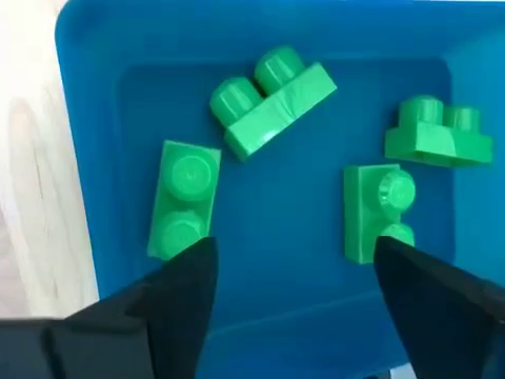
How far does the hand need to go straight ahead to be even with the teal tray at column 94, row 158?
Approx. 5.4 centimeters.
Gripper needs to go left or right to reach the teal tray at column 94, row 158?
Left.
